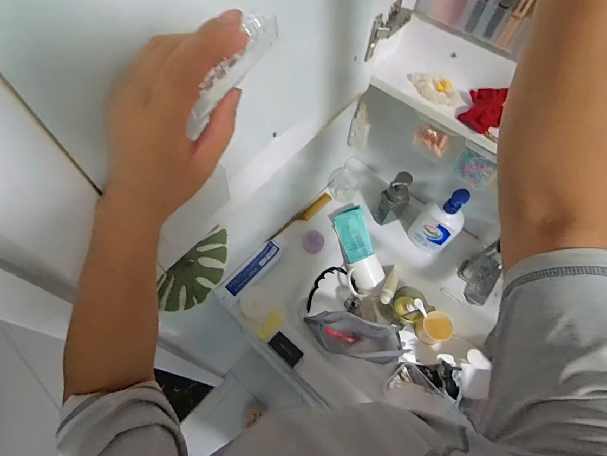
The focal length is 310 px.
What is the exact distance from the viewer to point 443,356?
2.297ft

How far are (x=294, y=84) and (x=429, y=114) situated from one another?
10.22 inches

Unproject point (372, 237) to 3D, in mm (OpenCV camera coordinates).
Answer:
(186, 26, 850)

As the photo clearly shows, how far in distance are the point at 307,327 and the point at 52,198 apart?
63.3cm

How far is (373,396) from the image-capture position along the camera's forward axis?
2.266ft

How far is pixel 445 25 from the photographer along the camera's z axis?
49.6cm

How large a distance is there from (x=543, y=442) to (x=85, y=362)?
0.344 m

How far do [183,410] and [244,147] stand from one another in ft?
4.697

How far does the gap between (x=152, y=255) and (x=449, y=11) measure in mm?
539

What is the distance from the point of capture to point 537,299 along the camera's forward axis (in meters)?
0.216

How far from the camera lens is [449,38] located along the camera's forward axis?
0.510 meters

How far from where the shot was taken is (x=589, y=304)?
0.195m

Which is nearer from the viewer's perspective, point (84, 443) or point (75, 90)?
point (75, 90)

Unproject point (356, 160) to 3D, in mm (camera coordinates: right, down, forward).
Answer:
(141, -179, 842)

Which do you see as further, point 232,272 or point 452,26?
point 232,272

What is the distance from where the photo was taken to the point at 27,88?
0.158m

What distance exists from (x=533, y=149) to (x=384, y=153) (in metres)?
0.602

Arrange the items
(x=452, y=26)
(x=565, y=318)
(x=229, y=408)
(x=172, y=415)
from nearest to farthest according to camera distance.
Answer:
(x=565, y=318), (x=172, y=415), (x=452, y=26), (x=229, y=408)

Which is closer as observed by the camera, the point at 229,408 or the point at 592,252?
the point at 592,252

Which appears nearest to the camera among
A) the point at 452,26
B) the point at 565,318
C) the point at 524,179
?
the point at 565,318

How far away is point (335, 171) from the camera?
0.838 meters

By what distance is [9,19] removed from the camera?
0.137 m

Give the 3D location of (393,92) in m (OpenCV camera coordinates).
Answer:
(0.151, -0.226, 0.529)
